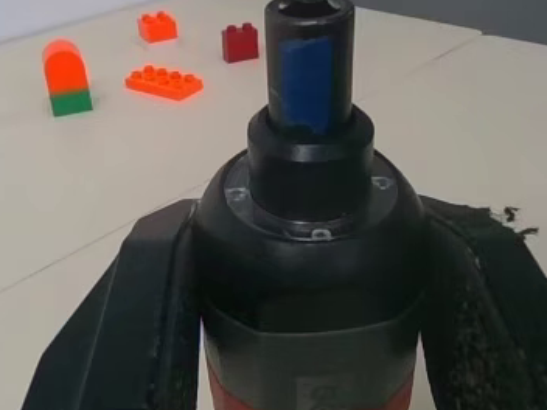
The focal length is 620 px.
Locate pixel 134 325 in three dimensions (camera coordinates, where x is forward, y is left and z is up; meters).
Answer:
(0.067, 0.015, -0.013)

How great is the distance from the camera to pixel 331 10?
7.2cm

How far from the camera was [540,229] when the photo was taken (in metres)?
0.328

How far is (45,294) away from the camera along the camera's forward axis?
0.976 feet

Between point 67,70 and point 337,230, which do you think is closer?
point 337,230

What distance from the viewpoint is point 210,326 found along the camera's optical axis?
0.291 feet

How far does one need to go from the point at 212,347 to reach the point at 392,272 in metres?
0.029

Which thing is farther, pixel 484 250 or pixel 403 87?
pixel 403 87

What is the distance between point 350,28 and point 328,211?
0.023 meters

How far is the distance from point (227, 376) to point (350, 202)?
0.104 ft

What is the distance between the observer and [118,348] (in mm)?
65

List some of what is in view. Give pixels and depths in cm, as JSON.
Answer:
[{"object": "electric screwdriver", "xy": [311, 300], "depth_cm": 7.7}]

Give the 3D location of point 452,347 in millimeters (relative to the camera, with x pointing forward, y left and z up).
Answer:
(79, -22, -18)

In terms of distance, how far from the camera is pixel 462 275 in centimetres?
7.6

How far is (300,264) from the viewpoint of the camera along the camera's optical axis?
0.252ft

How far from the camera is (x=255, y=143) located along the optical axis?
0.080m

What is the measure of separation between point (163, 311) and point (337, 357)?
26mm

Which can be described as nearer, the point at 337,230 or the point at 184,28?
the point at 337,230
